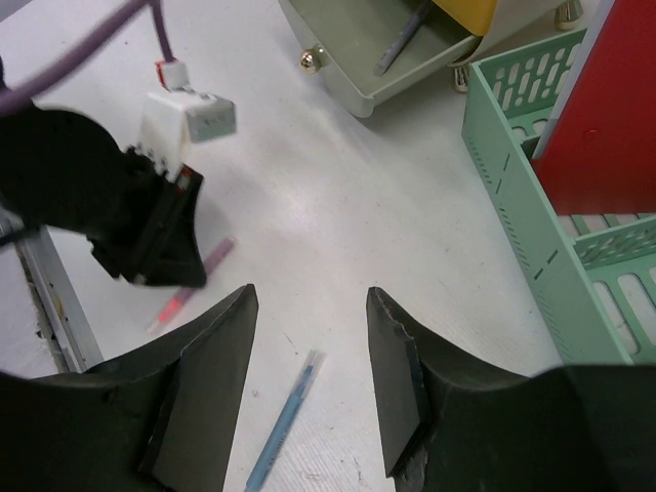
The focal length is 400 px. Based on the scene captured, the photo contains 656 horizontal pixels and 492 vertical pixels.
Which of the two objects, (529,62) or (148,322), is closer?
(529,62)

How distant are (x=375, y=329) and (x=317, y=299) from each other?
23.4 cm

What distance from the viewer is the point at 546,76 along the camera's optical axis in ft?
1.126

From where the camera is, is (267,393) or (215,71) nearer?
(267,393)

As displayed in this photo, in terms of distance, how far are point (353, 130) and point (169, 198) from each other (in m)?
0.211

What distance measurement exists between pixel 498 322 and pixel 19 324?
1.546 ft

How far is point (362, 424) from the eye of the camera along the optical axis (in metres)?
0.313

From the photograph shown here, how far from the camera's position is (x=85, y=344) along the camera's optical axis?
400 mm

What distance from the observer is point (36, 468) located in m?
0.043

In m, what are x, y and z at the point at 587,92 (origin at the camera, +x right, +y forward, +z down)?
(0.137, 0.209, -0.084)

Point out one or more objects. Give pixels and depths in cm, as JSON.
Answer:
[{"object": "pink pen", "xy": [189, 292], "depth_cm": 39.0}, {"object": "desk", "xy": [309, 185], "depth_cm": 40.8}]

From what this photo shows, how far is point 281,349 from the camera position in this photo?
0.350 meters

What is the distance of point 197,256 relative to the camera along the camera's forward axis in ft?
1.159

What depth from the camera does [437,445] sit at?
0.206ft

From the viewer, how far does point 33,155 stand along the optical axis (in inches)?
6.96

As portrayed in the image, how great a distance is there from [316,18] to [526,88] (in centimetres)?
28.1

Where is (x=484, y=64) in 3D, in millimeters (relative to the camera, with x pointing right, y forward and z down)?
(123, 313, -148)

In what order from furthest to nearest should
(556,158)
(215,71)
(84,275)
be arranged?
(215,71)
(84,275)
(556,158)
